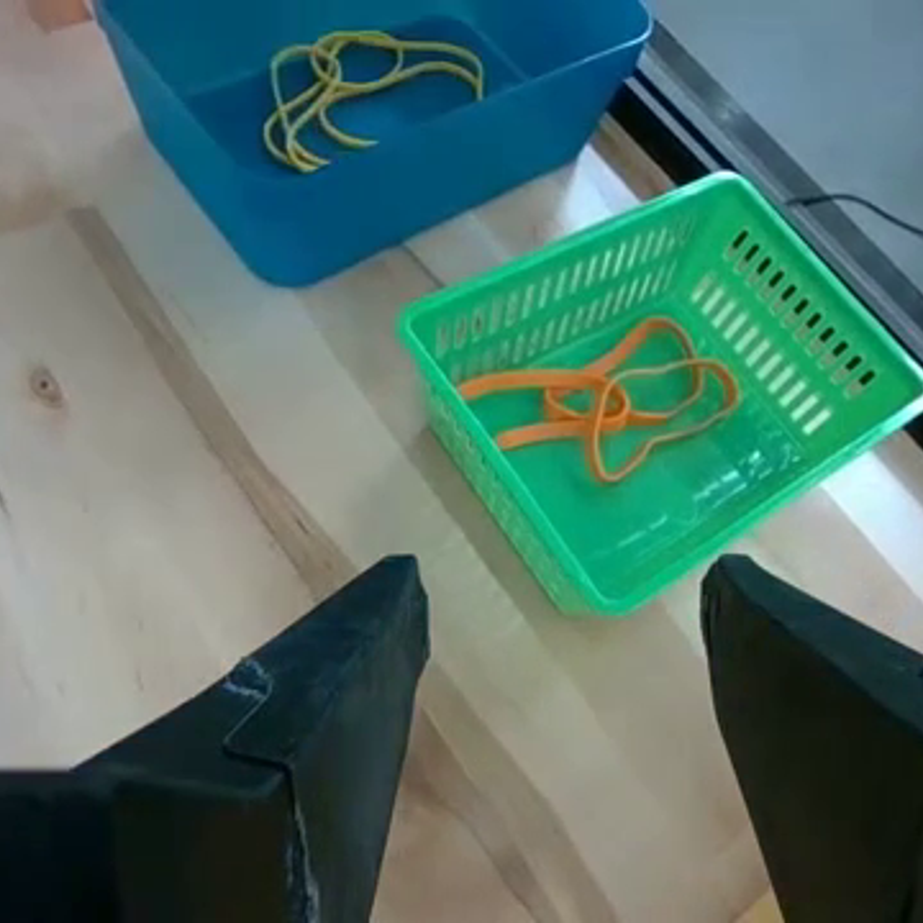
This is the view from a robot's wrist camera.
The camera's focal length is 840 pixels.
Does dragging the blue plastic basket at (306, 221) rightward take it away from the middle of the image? No.
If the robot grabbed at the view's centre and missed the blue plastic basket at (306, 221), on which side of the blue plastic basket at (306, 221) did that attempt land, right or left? Right.
